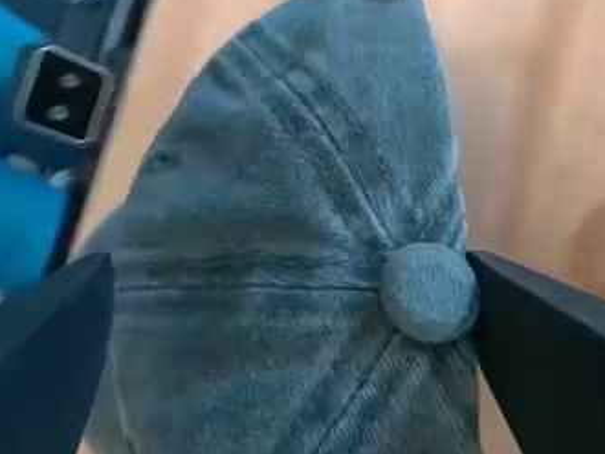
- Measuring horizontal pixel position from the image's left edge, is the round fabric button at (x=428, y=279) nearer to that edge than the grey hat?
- no
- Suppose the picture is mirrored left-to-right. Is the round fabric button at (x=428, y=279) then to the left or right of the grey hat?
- left
